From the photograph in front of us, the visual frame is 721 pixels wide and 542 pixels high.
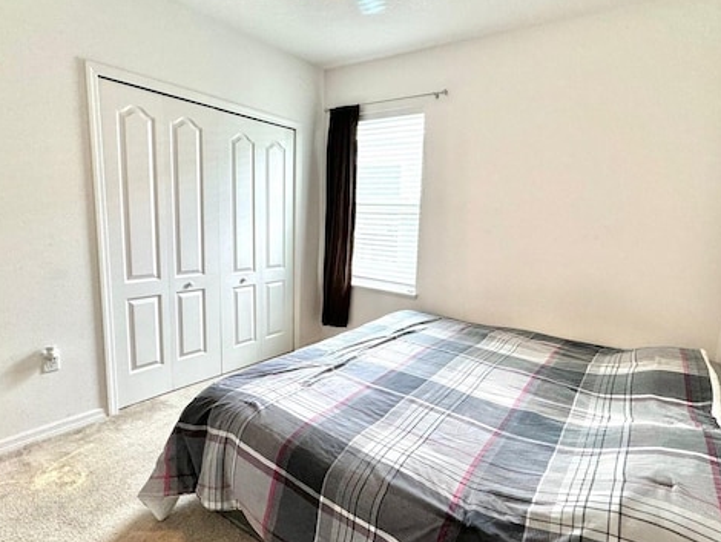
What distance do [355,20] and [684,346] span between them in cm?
281

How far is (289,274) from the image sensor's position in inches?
137

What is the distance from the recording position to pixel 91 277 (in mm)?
2359

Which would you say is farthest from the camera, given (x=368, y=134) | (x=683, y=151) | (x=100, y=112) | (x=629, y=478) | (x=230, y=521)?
(x=368, y=134)

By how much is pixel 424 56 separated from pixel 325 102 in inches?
38.9

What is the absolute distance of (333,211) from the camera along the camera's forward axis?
3365mm

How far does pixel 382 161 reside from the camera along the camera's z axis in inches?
123

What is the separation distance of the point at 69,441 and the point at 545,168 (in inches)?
125

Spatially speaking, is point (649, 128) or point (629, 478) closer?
point (629, 478)

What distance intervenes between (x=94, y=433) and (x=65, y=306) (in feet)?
2.39

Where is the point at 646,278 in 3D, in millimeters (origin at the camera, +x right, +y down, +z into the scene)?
(1677, 44, 2082)

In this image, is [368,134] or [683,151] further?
[368,134]

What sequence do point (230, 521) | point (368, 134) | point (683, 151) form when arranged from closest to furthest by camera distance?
point (230, 521) < point (683, 151) < point (368, 134)

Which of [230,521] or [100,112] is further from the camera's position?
[100,112]

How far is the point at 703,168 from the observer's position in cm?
188

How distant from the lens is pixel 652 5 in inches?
76.9

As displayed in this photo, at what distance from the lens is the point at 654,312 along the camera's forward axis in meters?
2.08

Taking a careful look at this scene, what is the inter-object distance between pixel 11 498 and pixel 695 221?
3.55 metres

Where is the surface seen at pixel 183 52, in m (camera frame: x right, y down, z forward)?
(-1.09, -1.37, 2.56)

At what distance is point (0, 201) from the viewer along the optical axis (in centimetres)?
204

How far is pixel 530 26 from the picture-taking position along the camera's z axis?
7.69 ft

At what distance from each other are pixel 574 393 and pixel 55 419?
2.71m

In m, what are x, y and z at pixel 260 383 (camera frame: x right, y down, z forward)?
(-0.40, 0.46, 1.63)
